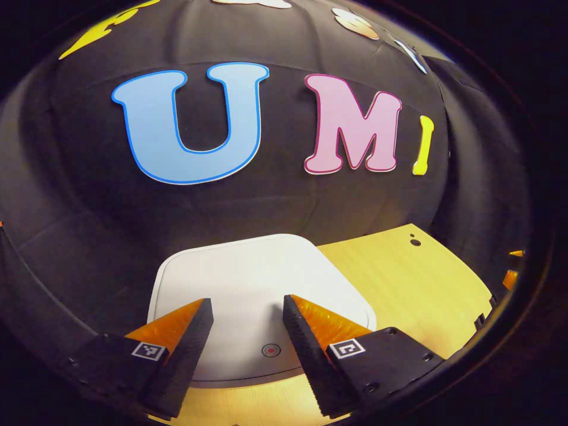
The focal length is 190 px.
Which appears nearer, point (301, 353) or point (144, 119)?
point (301, 353)

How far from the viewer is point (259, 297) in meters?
0.167

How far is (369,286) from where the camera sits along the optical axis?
0.520m

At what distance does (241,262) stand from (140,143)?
342mm

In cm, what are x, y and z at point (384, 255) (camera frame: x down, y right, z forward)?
(17.8, 40.2, 64.9)

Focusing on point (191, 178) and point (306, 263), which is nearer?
point (306, 263)

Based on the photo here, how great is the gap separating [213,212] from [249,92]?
33.4 centimetres

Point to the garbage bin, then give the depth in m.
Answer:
(247,284), 0.180 m

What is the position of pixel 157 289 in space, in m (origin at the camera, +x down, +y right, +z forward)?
(0.097, -0.136, 0.159)

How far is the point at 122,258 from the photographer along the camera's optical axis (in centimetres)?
40.2

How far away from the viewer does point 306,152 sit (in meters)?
0.445

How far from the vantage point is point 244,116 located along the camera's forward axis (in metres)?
0.344

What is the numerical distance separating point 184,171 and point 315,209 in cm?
38.0

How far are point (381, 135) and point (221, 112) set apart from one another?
0.454m

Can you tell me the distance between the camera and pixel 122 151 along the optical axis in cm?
27.1

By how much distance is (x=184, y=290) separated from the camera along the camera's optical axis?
16.3 centimetres

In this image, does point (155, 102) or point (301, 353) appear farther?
point (155, 102)

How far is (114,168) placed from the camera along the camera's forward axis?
28.0 centimetres
